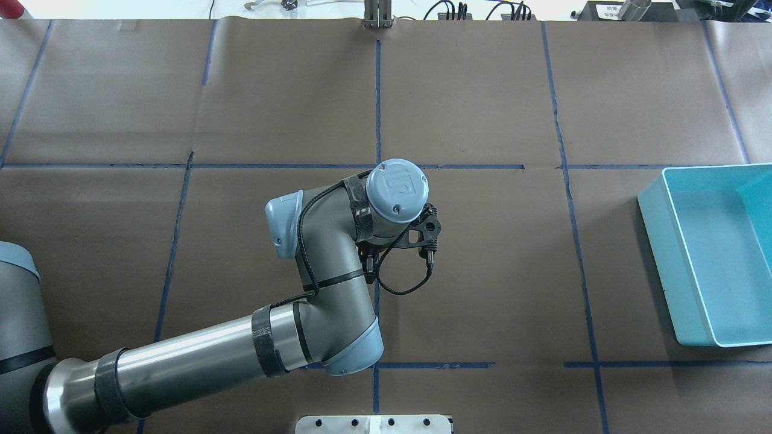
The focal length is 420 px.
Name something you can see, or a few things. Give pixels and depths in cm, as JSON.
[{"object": "aluminium frame post", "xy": [377, 14], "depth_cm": 99.2}, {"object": "black box with metal cylinder", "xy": [608, 10], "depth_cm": 109.7}, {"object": "red fire extinguisher", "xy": [9, 9], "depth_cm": 114.1}]
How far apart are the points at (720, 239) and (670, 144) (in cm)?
22.4
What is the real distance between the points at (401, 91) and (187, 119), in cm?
48.0
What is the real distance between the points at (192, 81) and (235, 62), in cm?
10.7
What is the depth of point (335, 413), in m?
0.718
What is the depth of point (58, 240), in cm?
82.9
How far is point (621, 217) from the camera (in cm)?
86.0
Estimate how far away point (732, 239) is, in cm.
84.1
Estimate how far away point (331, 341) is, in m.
0.479
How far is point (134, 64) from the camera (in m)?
0.985
